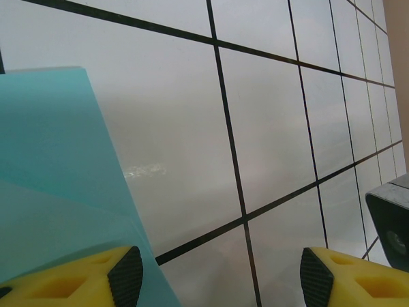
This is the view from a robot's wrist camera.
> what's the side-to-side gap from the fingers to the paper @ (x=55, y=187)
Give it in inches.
2.1 in to the left
